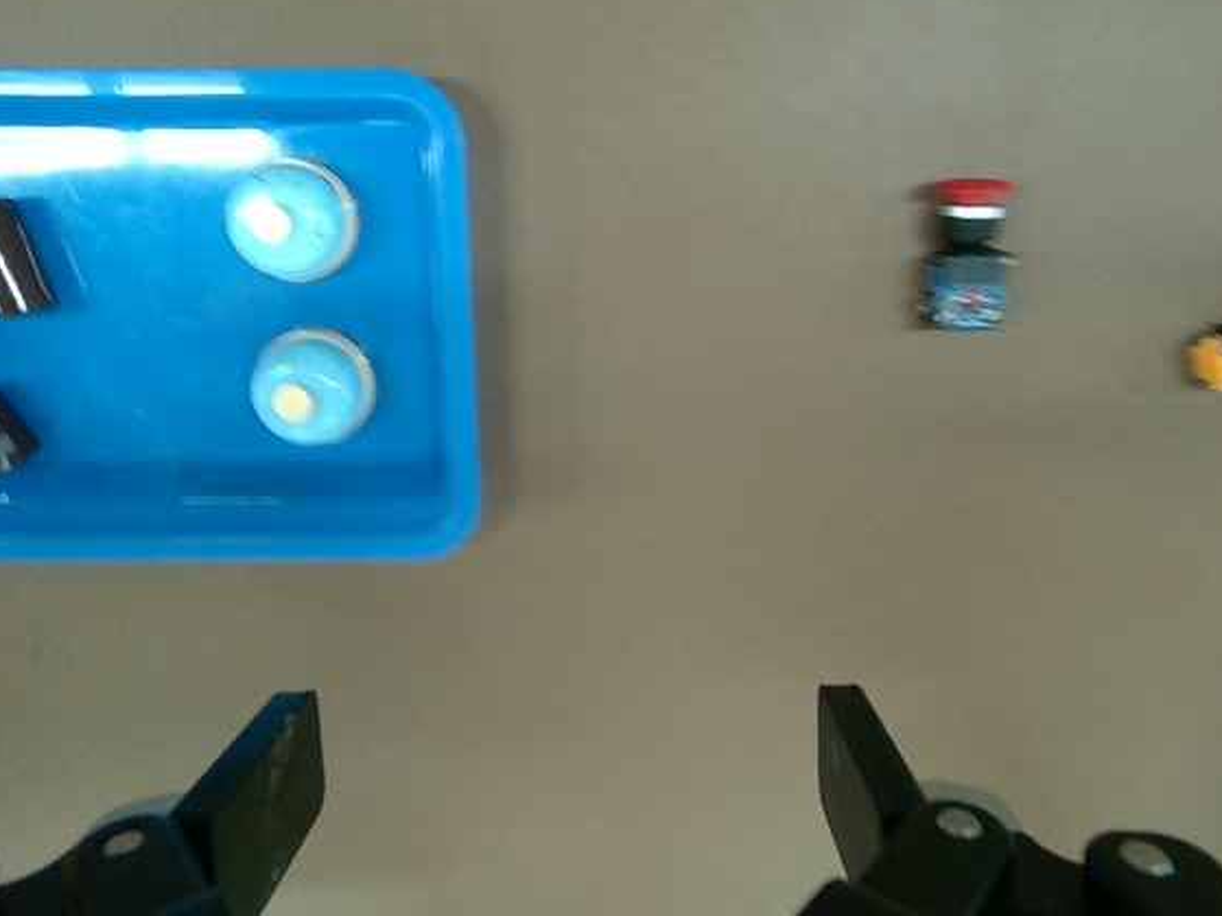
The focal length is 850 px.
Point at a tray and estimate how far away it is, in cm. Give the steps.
Position in the image: (457, 304)
Edges: (201, 71), (201, 558)
Span in pixels = 558 - 71 = 487 px
True span: about 26.5 cm
Distance from the camera = focal length * true span / span in pixels = 850 * 26.5 / 487 = 46.3 cm
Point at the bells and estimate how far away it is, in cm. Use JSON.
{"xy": [294, 219], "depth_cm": 42.3}
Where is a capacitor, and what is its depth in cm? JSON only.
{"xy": [1, 259], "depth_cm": 43.9}
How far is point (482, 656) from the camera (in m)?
0.532
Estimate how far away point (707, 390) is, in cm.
48.8
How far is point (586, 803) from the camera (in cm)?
56.0
